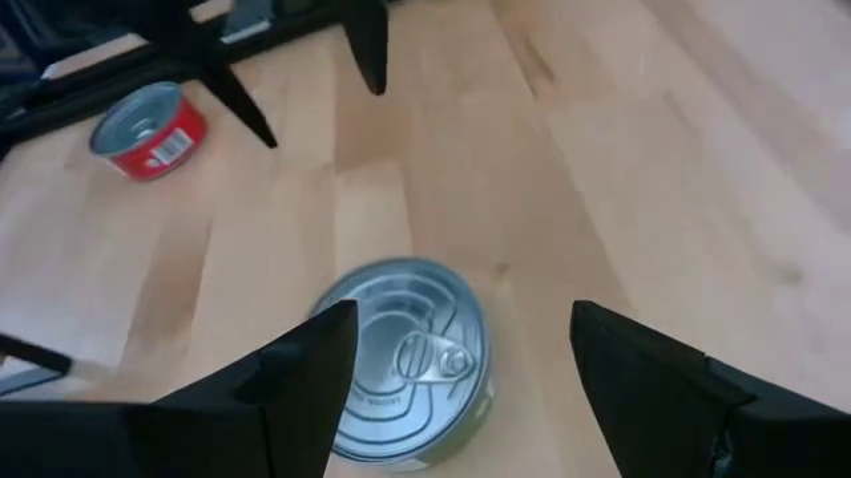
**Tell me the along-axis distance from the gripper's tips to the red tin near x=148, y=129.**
25.3cm.

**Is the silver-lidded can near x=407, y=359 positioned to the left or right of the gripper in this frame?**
Left.

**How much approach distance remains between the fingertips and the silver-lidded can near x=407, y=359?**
4.9cm.

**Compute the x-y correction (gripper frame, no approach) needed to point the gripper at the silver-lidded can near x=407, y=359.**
Left: 1.9cm and down: 4.7cm.

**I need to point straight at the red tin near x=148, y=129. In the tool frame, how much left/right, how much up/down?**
Left: 23.5cm and up: 2.4cm.

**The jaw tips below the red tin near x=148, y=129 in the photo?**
Yes.

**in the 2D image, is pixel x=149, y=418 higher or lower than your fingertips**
Lower.

